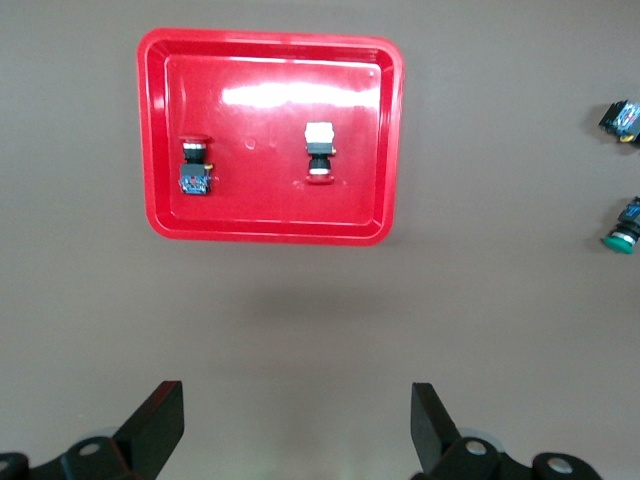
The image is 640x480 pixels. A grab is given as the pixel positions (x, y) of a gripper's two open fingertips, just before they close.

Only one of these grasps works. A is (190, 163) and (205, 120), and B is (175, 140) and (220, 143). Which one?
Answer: B

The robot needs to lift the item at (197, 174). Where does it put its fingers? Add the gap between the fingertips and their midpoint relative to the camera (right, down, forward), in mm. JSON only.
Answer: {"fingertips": [[178, 161], [221, 167]], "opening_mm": 59, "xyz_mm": [-167, -108, 524]}

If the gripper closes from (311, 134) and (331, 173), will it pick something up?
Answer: No

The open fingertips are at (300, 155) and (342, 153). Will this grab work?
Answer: Yes

